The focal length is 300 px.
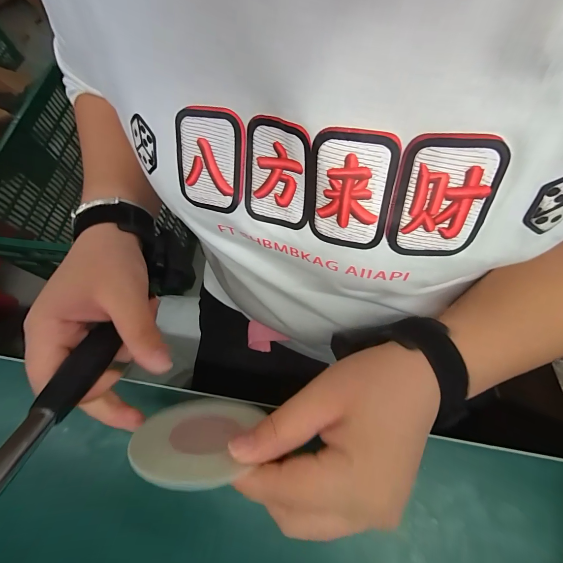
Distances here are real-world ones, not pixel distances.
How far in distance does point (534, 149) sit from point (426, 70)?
5.3 centimetres

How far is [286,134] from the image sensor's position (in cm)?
14.6

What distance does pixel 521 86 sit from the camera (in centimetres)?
11.0

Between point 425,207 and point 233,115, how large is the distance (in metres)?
0.107

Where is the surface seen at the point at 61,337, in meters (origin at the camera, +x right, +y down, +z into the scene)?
(-0.139, 0.035, 0.188)

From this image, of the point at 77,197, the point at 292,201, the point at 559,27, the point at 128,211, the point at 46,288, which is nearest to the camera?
the point at 559,27

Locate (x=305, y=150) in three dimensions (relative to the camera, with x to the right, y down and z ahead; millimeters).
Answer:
(12, -63, 142)

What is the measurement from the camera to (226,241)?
0.703ft

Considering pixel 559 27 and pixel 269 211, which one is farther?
pixel 269 211

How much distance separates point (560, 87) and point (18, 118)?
46.79 inches

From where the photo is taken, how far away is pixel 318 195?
0.152 meters

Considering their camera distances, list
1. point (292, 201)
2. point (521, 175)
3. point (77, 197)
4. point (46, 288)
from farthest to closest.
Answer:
point (77, 197) → point (46, 288) → point (292, 201) → point (521, 175)

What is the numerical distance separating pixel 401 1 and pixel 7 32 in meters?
2.236

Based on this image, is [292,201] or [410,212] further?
[292,201]

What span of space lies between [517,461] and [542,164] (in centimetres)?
25.8

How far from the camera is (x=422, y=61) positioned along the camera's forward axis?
11.5 centimetres

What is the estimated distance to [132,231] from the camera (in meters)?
0.245

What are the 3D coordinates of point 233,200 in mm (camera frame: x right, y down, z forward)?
(-29, -48, 178)

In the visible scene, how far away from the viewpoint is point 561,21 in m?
0.098

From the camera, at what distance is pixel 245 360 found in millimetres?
449

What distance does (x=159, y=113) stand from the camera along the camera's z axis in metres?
0.170

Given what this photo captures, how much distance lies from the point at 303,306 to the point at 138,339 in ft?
0.442

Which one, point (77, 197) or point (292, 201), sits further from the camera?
point (77, 197)
